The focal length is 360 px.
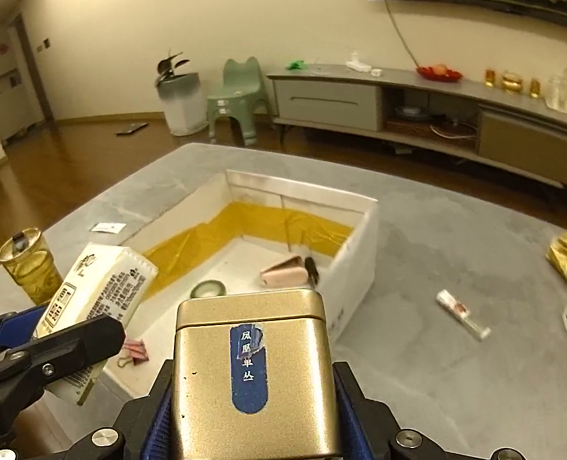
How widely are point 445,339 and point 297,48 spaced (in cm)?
204.6

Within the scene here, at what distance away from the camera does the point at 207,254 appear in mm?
492

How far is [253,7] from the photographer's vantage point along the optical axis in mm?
1965

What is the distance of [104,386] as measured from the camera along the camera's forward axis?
35.0 centimetres

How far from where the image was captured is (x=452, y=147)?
1.482m

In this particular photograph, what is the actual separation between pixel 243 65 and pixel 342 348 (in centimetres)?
217.1

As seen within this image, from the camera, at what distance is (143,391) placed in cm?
34.1

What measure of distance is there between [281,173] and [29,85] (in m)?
5.959

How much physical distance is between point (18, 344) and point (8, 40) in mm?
6563

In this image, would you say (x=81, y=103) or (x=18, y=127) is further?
(x=18, y=127)

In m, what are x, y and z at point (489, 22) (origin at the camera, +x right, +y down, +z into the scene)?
(1.004, -1.031, 1.296)

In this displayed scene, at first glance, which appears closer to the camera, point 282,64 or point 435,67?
point 435,67

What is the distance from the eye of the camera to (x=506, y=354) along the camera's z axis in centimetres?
33.0

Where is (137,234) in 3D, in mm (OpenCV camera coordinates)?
(-166, 2, 382)

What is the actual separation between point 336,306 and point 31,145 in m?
5.064

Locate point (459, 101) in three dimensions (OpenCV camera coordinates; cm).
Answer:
(91.3, -68.7, 160.5)

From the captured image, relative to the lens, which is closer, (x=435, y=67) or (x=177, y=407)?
(x=177, y=407)

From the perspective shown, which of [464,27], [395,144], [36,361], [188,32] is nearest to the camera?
[36,361]

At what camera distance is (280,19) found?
192.5 centimetres

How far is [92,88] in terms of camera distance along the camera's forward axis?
3.527 meters

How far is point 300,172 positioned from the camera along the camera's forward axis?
2.420 feet

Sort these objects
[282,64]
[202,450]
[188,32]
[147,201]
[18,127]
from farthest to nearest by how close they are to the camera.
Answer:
1. [18,127]
2. [188,32]
3. [282,64]
4. [147,201]
5. [202,450]

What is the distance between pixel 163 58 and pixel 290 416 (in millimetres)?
3141
